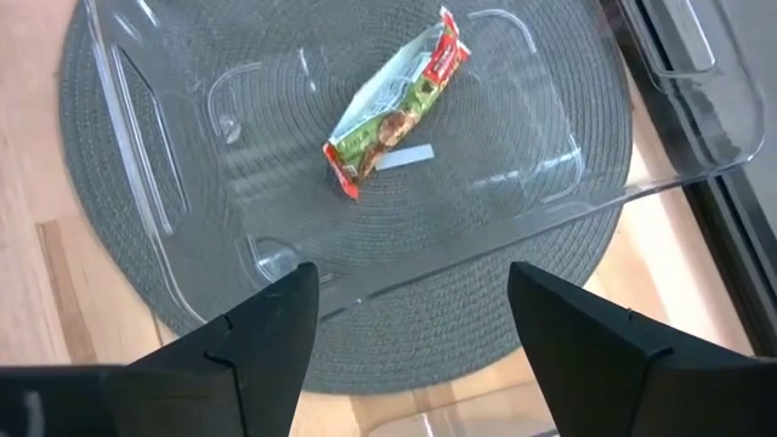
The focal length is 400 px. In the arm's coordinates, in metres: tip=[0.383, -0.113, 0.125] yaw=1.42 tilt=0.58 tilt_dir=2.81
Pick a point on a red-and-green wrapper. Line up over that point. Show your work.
Red-and-green wrapper: pixel (395, 103)
Spot straight below the gripper: (380, 293)
Offset right in the picture ≈ 0.006 m
Offset up in the picture ≈ 0.108 m
Picture right, in the arm's axes = (cos(yaw), sin(yaw)) = (cos(1.42), sin(1.42)) = (0.150, 0.989)
Picture up, in the arm's axes = (-sin(yaw), cos(yaw)) = (-0.989, 0.150)
Move = offset right × picture right + offset up × picture up = 0.006 × (0.150, 0.989) + 0.108 × (-0.989, 0.150) = (-0.106, 0.022) m
New position = tip + move = (0.383, -0.113) + (-0.106, 0.022) = (0.277, -0.091) m
Distance to move = √((-0.106)² + 0.022²) = 0.108 m
Lined up before the move (within 0.02 m)? 0.108 ≥ 0.02, so no
